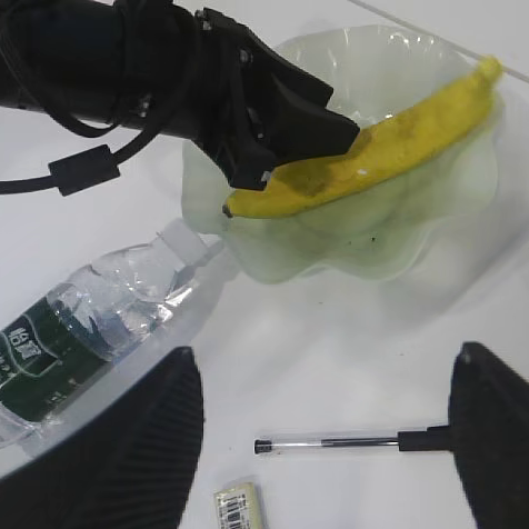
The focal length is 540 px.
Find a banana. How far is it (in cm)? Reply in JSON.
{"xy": [407, 139], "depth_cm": 36.4}
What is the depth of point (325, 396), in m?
0.331
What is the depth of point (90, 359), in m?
0.343
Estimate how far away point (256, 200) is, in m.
0.352
